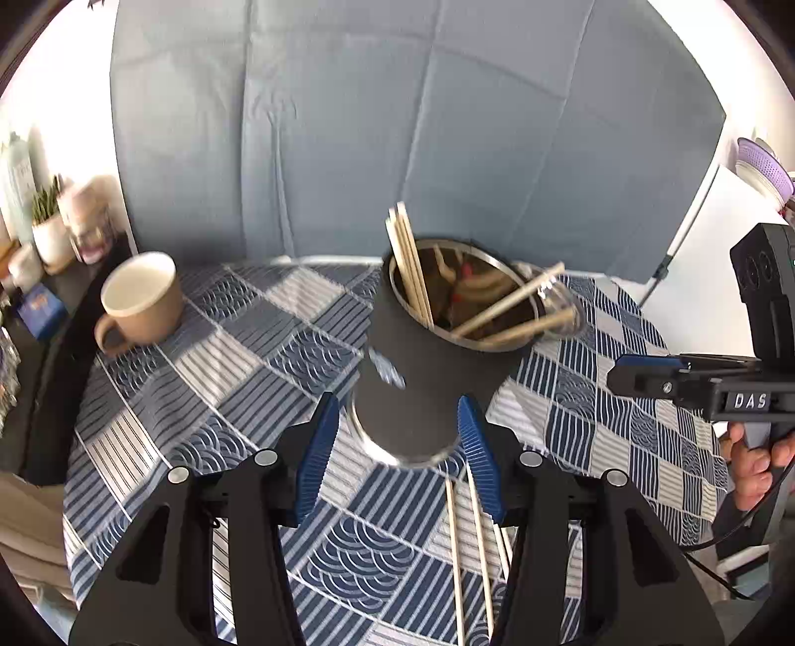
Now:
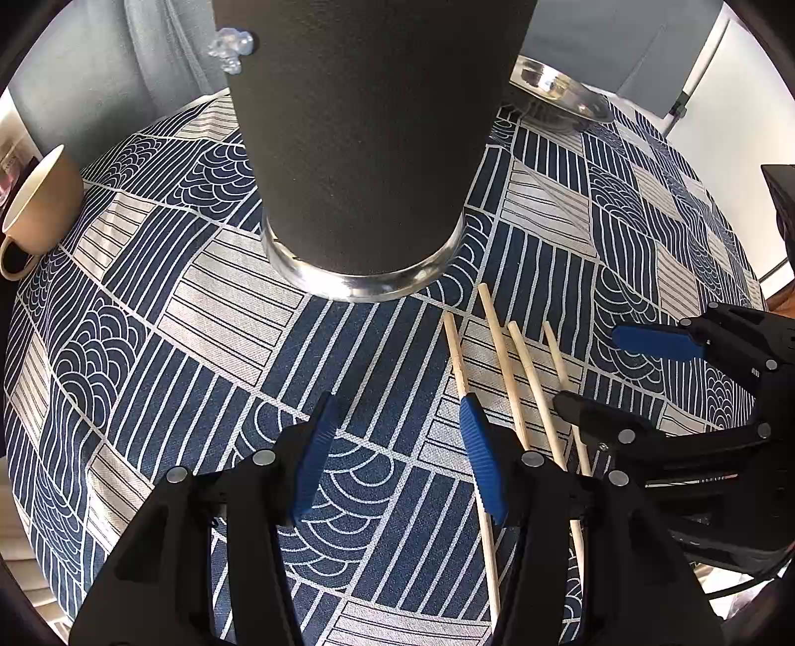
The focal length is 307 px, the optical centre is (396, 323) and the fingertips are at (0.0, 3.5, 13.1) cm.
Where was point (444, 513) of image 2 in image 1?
[441, 581]
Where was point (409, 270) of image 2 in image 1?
[431, 454]
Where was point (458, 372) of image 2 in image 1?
[451, 512]
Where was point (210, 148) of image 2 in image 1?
[301, 327]
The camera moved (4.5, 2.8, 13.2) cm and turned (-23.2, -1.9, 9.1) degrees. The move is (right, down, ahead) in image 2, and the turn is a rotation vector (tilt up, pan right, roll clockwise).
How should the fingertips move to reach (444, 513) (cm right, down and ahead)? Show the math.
In image 1: (441, 581)
Lens distortion: too large to triangulate
Estimated depth: about 11.3 cm
Right of the camera: about 2.1 cm
Down from the camera: about 8.2 cm
From the fingertips = (right, down, depth) - fingertips = (2.1, 8.2, 11.3) - (0.0, 3.5, 13.1) = (2.1, 4.7, -1.8) cm
Between the fingers? no
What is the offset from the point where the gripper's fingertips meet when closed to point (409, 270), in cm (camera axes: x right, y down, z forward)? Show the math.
In image 1: (431, 454)
Lens distortion: too large to triangulate
Estimated depth: about 14.5 cm
Right of the camera = (x - centre x) * depth / focal length = (409 - 396) * 14.5 / 307 = 0.6 cm
Down from the camera = (y - centre y) * depth / focal length = (270 - 323) * 14.5 / 307 = -2.5 cm
From the fingertips = (right, down, depth) - fingertips = (0.6, -2.5, 14.5) - (0.0, 3.5, 13.1) = (0.6, -6.0, 1.4) cm
Between the fingers? no
